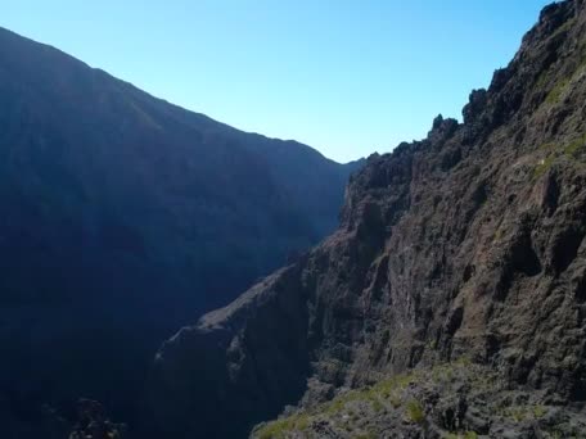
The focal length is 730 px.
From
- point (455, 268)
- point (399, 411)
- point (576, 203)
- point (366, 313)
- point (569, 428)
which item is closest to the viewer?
point (569, 428)

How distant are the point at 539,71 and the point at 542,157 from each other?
15221 millimetres

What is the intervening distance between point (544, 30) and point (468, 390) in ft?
115

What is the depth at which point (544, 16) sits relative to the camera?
199 ft

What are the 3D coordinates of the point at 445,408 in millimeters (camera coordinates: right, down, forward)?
(7709, 9580, 36529)

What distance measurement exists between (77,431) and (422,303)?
29393mm

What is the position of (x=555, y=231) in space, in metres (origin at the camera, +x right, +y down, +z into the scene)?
(12.96, 0.60, 35.51)

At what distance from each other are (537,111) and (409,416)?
2249cm

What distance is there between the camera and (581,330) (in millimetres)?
31763

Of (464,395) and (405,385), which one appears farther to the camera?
(405,385)

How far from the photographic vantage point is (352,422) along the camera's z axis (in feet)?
148

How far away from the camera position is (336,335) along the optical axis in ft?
261

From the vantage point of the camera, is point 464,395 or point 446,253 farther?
point 446,253

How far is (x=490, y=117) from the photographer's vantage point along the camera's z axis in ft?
196

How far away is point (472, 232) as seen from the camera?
4909 cm

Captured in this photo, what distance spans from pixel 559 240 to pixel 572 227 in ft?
3.10

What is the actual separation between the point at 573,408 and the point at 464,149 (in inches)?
1472

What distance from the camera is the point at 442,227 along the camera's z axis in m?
56.2

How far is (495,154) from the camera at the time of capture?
5319 cm

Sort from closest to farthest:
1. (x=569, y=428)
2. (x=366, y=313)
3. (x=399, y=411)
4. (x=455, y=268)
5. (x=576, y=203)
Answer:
(x=569, y=428) → (x=576, y=203) → (x=399, y=411) → (x=455, y=268) → (x=366, y=313)

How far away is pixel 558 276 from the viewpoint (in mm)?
34917

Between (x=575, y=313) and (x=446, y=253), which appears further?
(x=446, y=253)

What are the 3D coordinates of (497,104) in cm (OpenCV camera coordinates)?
(1689, -947, 5940)
